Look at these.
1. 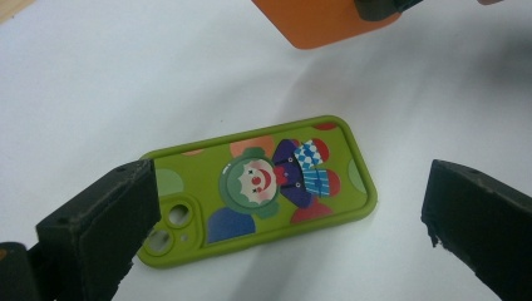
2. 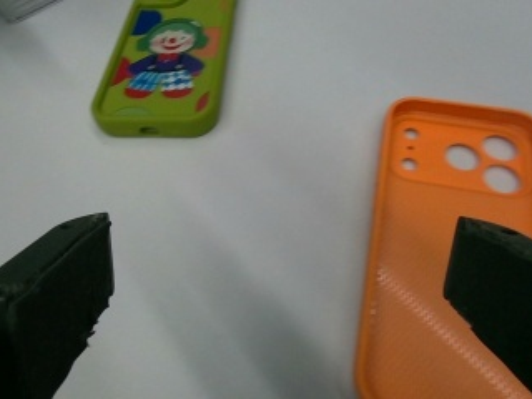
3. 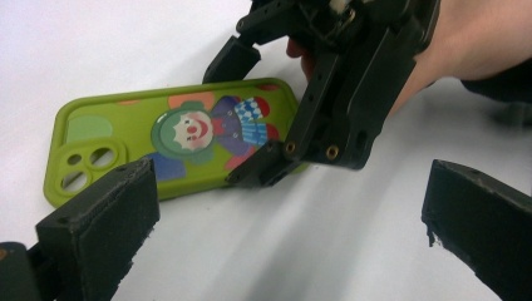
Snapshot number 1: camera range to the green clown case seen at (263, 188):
6.8 inches
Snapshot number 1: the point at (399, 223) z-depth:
6.9 inches
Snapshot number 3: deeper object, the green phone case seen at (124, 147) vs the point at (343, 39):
the green phone case seen at (124, 147)
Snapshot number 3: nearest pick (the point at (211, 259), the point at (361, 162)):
the point at (361, 162)
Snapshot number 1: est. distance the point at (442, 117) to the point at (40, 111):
12.5 inches
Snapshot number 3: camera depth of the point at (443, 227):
3.1 inches
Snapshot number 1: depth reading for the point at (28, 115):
8.3 inches
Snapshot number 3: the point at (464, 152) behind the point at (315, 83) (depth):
2.8 inches
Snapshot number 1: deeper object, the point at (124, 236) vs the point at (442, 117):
the point at (442, 117)
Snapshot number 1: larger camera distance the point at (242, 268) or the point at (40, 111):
the point at (40, 111)
